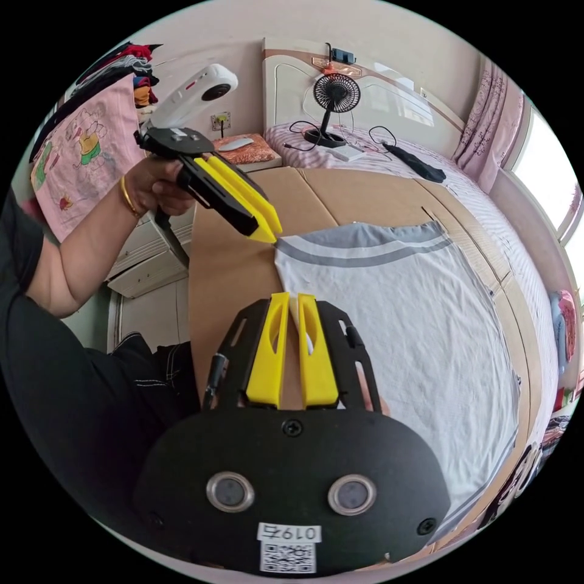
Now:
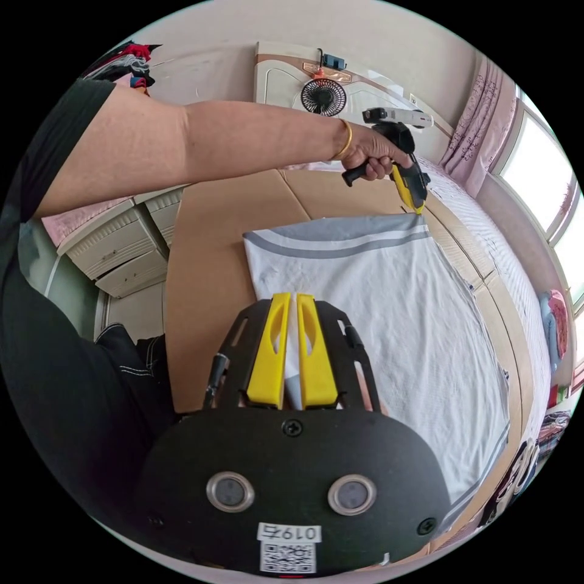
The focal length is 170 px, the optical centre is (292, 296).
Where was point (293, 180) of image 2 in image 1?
[314, 181]
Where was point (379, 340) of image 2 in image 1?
[411, 352]
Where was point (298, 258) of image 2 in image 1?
[329, 266]
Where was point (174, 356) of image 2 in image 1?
[203, 371]
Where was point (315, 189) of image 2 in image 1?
[338, 191]
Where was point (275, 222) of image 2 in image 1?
[303, 228]
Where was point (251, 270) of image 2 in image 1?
[282, 280]
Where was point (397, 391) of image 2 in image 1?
[426, 400]
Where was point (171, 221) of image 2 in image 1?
[185, 222]
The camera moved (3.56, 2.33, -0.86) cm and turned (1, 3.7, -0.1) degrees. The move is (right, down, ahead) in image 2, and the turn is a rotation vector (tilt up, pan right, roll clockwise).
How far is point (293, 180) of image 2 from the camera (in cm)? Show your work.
In image 1: (314, 181)
Lens distortion: too large to triangulate
Estimated depth ≈ 46.9 cm
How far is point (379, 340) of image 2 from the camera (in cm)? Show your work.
In image 1: (411, 352)
Lens distortion: too large to triangulate
Estimated depth ≈ 24.3 cm
